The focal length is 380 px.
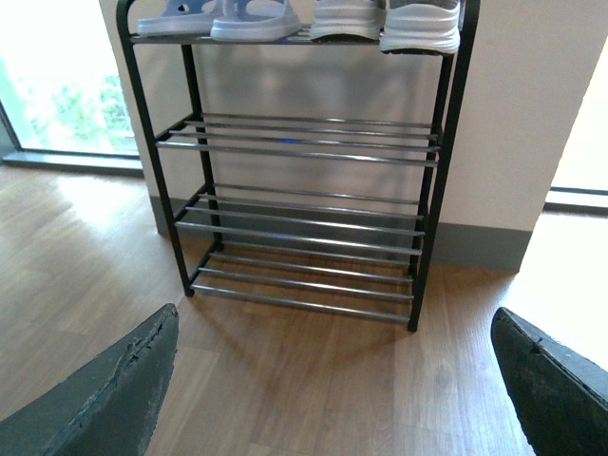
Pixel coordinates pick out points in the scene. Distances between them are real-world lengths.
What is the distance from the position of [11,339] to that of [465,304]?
982 mm

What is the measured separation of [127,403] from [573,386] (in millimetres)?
87

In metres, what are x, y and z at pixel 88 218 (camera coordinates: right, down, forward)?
(-0.691, -0.046, 1.206)

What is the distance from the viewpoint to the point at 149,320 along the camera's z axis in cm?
8.9

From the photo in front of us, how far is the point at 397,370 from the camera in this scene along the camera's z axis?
0.705 meters

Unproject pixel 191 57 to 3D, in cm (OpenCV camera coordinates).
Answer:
(-23.0, -35.8, 76.9)

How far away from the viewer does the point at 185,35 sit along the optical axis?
22.60 inches

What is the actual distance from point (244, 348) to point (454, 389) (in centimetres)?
40.3

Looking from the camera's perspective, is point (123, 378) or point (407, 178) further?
point (407, 178)

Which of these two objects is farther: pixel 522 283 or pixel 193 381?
pixel 522 283

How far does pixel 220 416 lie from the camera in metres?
0.652

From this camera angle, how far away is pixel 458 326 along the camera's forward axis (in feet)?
2.582

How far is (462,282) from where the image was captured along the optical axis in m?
0.903

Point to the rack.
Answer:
(304,190)

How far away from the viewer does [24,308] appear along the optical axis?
87.0 centimetres

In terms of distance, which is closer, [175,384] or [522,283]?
[175,384]

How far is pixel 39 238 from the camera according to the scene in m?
1.114

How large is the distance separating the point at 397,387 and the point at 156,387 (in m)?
0.670
